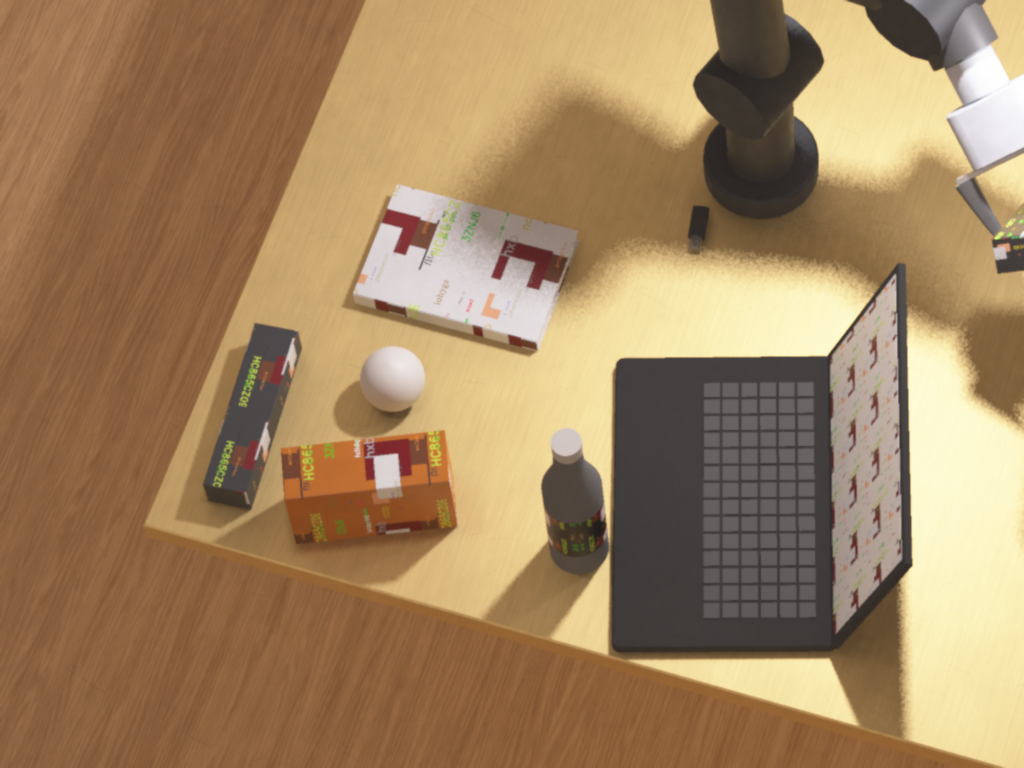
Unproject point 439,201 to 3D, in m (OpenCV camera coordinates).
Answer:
(-0.076, -0.191, 4.220)

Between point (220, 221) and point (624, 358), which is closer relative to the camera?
point (624, 358)

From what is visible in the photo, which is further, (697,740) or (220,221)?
(220,221)

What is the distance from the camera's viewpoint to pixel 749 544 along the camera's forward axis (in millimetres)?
4016

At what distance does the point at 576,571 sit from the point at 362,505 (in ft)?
0.735

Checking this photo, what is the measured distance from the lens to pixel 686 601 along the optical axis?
13.097ft

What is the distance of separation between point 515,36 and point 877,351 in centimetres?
62.0

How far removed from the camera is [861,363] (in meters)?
4.001

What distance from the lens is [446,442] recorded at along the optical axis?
4005 mm

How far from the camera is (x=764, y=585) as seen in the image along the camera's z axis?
3.993 metres

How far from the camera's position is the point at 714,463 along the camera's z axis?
13.323 feet

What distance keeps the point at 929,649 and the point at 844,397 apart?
0.886 ft

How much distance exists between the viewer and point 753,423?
4.079m

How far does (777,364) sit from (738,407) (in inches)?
2.50

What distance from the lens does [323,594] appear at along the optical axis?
15.937 feet

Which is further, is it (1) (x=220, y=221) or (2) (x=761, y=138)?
(1) (x=220, y=221)

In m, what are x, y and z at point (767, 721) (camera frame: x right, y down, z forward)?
(0.301, 0.397, 4.739)
